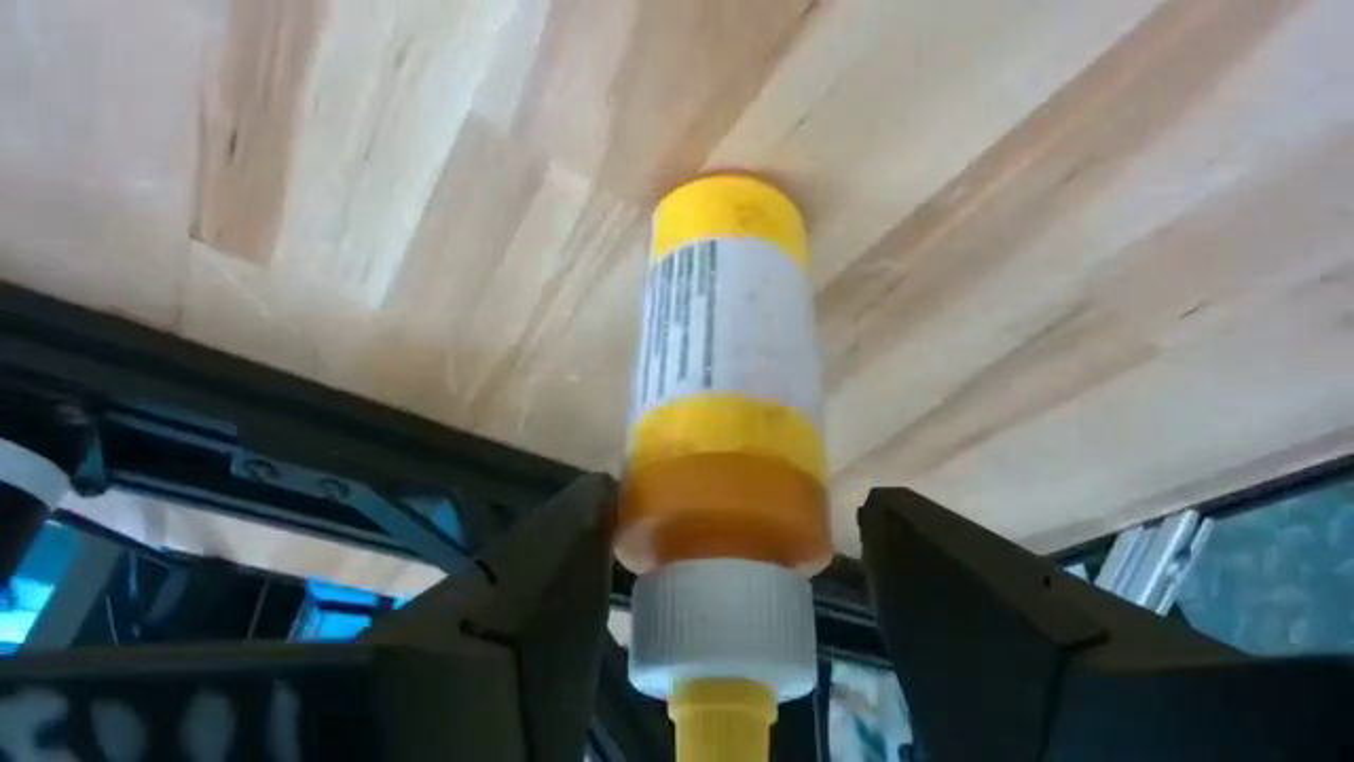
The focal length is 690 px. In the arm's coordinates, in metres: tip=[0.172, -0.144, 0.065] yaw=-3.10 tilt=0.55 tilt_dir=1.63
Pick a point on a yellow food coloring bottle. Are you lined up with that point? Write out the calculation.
Yellow food coloring bottle: at (720, 360)
Spot straight below the gripper: (746, 507)
Error right in the image ≈ -0.003 m
Error up in the image ≈ 0.015 m
Image right, in the arm's axes = (cos(yaw), sin(yaw)) = (cos(-3.10), sin(-3.10)) = (-0.999, -0.042)
Image up, in the arm's axes = (-sin(yaw), cos(yaw)) = (0.042, -0.999)
Move = error right × image right + error up × image up = -0.003 × (-0.999, -0.042) + 0.015 × (0.042, -0.999) = (0.004, -0.015) m
Goal = tip + move = (0.172, -0.144) + (0.004, -0.015) = (0.176, -0.159) m
Length of the move = √(0.004² + (-0.015)²) = 0.016 m
Lined up (within 0.02 m)? 0.016 < 0.02, so yes
